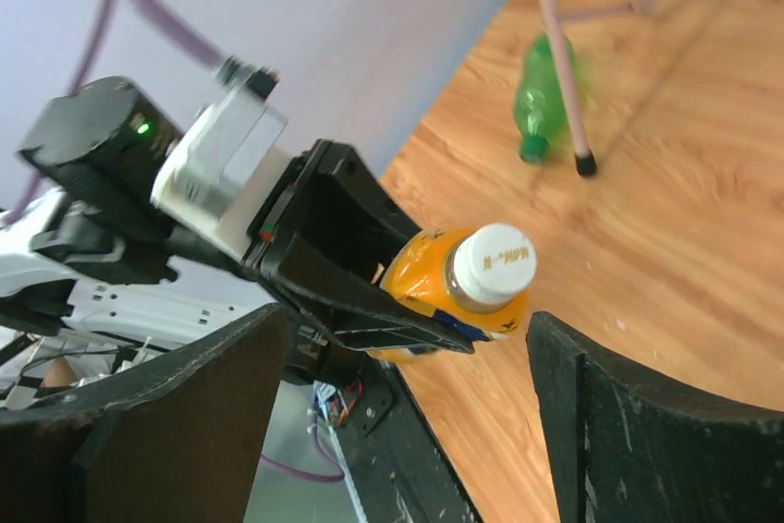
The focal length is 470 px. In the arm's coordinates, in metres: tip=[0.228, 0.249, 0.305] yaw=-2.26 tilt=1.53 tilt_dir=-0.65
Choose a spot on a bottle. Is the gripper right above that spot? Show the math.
Bottle: at (458, 275)
Where the gripper would land: (697, 466)
Error right in the picture ≈ -0.004 m
Error up in the picture ≈ 0.034 m
Picture right, in the arm's axes = (cos(yaw), sin(yaw)) = (cos(-2.26), sin(-2.26)) = (-0.636, -0.772)
Picture up, in the arm's axes = (-sin(yaw), cos(yaw)) = (0.772, -0.636)
Move = error right × picture right + error up × picture up = -0.004 × (-0.636, -0.772) + 0.034 × (0.772, -0.636) = (0.029, -0.019) m
Target = tip + move = (0.228, 0.249) + (0.029, -0.019) = (0.257, 0.230) m
Length of the move = √(0.029² + (-0.019)²) = 0.035 m
Lined up (within 0.02 m)? 0.035 ≥ 0.02, so no
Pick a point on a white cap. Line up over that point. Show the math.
White cap: at (494, 266)
Where the gripper would land: (697, 466)
Error right in the picture ≈ 0.012 m (as if seen from straight overhead; perspective puts the point's pixel left of the landing spot)
Error up in the picture ≈ 0.032 m
Picture right, in the arm's axes = (cos(yaw), sin(yaw)) = (cos(-2.26), sin(-2.26)) = (-0.636, -0.772)
Picture up, in the arm's axes = (-sin(yaw), cos(yaw)) = (0.772, -0.636)
Move = error right × picture right + error up × picture up = 0.012 × (-0.636, -0.772) + 0.032 × (0.772, -0.636) = (0.017, -0.030) m
Target = tip + move = (0.228, 0.249) + (0.017, -0.030) = (0.245, 0.219) m
Length of the move = √(0.017² + (-0.030)²) = 0.034 m
Lined up before moving (within 0.02 m)? 0.034 ≥ 0.02, so no
